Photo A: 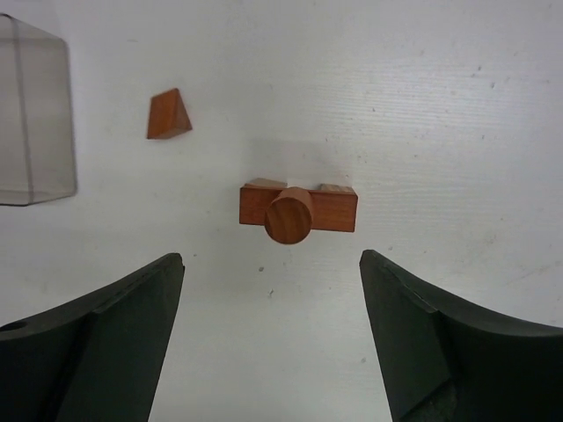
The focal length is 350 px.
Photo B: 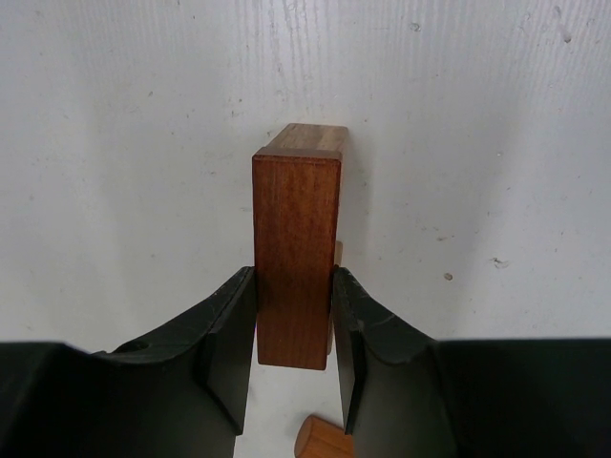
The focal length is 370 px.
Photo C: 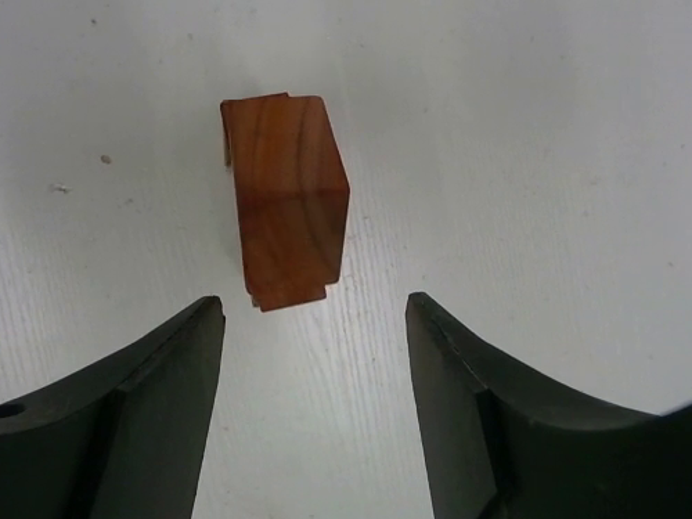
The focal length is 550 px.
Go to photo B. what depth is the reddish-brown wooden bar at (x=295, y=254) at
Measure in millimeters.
about 133 mm
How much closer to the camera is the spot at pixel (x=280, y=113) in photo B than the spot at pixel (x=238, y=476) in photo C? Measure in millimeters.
131 mm
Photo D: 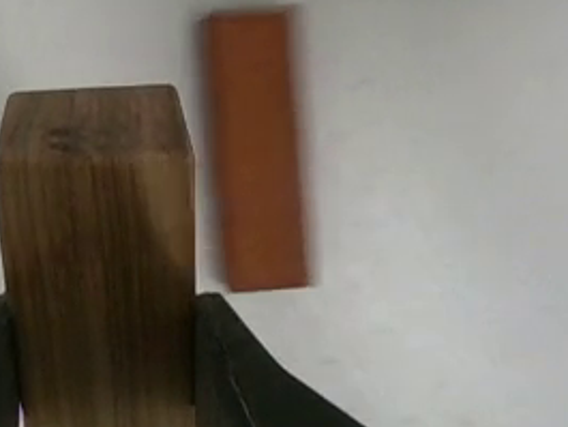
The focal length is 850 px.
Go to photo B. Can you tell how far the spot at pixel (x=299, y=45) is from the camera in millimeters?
about 170 mm
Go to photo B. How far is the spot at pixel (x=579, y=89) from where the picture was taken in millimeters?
about 164 mm
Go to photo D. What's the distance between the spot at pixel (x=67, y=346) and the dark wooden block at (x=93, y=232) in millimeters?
about 21 mm
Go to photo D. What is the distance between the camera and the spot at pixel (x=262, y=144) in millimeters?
about 275 mm
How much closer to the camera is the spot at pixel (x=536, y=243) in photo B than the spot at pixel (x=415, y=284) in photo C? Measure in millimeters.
125 mm
